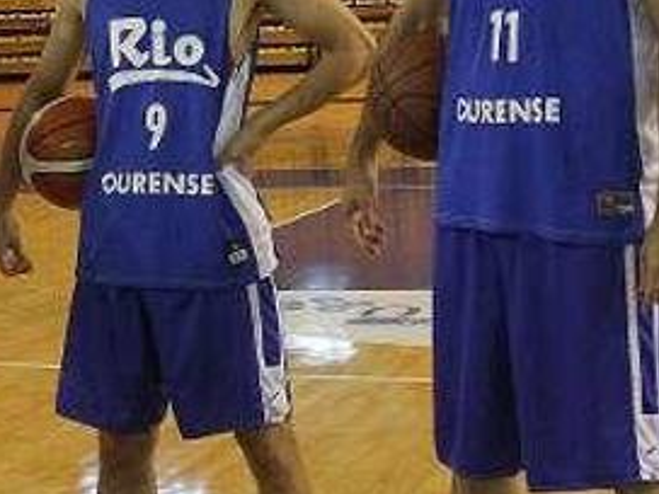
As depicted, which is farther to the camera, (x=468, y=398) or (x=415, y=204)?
(x=415, y=204)

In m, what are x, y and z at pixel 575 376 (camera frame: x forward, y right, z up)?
(3.34, 0.41, -0.22)

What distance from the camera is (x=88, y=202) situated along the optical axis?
3898 mm

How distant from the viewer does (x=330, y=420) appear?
246 inches

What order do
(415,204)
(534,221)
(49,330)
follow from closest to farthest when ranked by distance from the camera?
(534,221), (49,330), (415,204)

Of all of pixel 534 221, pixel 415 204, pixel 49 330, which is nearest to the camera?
pixel 534 221

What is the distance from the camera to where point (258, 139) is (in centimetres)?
387

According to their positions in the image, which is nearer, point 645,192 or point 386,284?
point 645,192

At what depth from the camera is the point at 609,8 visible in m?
3.33

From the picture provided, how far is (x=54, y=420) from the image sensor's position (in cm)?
636

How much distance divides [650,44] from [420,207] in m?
7.66

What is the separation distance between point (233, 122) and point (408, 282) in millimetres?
4865

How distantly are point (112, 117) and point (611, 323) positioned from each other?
1117 millimetres

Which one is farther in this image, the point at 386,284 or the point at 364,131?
the point at 386,284

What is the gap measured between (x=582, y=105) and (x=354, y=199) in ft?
2.00

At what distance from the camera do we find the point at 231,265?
3.79 meters

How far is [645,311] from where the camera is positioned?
3376 mm

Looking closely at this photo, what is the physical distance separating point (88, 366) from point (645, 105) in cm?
121

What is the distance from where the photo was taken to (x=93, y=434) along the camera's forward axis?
6.06m

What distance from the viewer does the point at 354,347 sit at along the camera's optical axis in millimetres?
7364

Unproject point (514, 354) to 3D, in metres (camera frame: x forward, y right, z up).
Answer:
(3.38, 0.31, -0.18)

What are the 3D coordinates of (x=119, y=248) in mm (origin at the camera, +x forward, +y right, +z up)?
(3816, -406, -2)

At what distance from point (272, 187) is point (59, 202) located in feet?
27.2
